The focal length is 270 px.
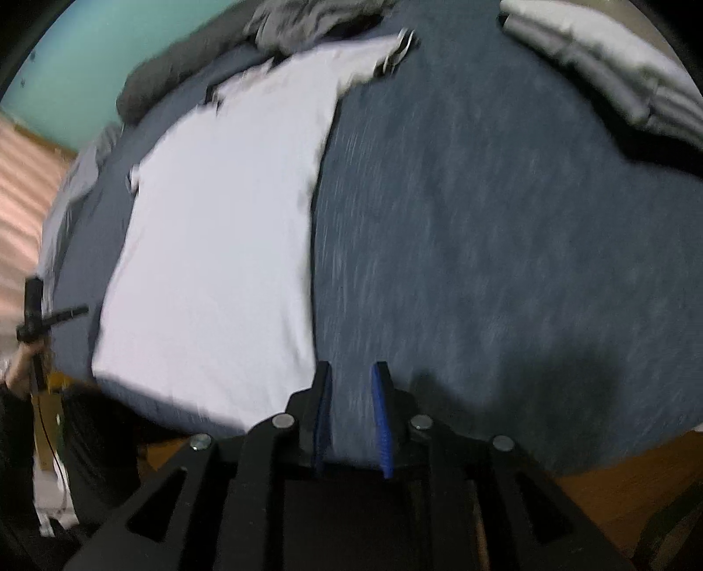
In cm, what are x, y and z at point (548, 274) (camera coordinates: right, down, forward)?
(13.3, -1.8, 14.5)

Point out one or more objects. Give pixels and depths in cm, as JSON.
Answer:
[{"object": "T-shirt", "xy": [220, 246], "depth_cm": 26.4}]

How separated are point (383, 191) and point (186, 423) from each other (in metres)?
0.301

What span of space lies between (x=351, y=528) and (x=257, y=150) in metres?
0.409

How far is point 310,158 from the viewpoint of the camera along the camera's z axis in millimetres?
256

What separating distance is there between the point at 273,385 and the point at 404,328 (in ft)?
0.351

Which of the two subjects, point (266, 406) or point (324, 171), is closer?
point (266, 406)

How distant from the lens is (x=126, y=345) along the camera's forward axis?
0.986 ft

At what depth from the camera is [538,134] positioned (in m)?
0.171

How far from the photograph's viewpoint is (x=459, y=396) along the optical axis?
14.7cm

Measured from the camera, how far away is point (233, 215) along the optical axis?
0.271 m

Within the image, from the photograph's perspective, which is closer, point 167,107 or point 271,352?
point 271,352

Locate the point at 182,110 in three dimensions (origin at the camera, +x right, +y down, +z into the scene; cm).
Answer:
(-49.2, -56.2, 53.1)

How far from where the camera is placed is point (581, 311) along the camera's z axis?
130mm

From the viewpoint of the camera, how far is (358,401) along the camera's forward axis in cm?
17.0

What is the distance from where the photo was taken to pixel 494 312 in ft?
0.502

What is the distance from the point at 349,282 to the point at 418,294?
51 mm

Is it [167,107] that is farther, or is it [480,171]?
[167,107]
